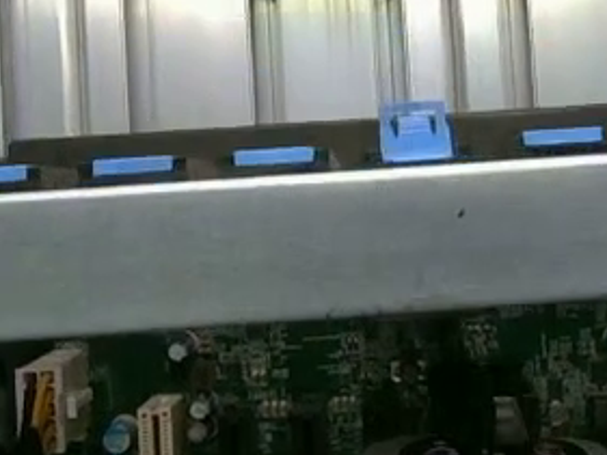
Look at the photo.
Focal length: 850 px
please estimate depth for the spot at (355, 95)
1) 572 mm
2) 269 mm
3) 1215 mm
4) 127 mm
2
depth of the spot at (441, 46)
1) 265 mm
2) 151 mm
1
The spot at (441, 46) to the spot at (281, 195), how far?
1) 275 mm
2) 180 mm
2
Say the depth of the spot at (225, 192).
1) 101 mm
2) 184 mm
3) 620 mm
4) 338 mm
1
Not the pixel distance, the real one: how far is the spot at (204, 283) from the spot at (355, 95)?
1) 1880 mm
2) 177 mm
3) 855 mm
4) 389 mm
2
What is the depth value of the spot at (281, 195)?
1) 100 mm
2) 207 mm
1
